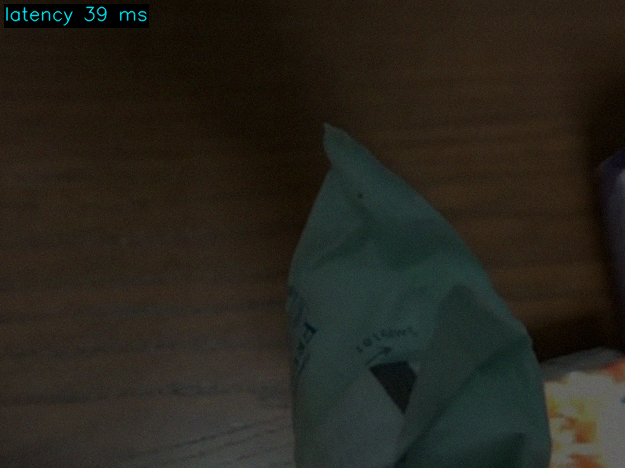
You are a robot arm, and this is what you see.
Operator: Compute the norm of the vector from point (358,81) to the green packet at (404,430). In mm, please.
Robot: 162 millimetres
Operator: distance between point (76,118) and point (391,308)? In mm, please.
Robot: 145 millimetres
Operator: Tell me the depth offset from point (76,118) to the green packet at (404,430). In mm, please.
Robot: -128 millimetres
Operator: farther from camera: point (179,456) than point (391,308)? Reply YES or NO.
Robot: YES
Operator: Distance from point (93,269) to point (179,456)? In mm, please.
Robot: 66 millimetres
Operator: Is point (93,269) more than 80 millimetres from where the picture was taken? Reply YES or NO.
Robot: YES
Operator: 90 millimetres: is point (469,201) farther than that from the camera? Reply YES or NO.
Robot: YES
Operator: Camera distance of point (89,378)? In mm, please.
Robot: 194 millimetres
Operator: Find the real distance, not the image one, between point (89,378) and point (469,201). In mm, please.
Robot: 140 millimetres
